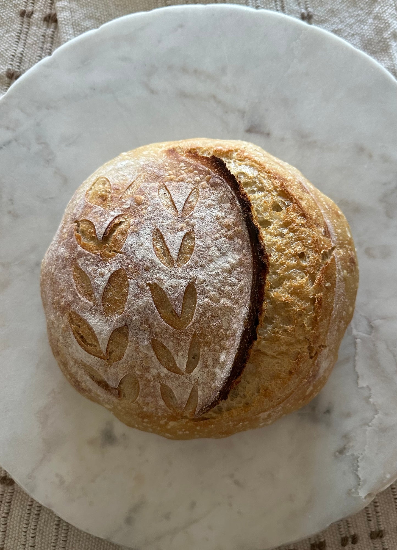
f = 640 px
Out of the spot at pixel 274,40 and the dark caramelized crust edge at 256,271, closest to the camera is the dark caramelized crust edge at 256,271.
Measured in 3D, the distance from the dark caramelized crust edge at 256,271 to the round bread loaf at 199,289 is 39 millimeters.
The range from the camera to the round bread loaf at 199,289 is 431 millimeters.
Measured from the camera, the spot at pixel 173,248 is 440 millimeters away.
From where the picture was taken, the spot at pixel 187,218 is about 445 millimeters away.
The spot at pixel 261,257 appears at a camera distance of 426 millimeters.
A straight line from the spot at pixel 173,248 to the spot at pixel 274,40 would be 222 millimeters long.
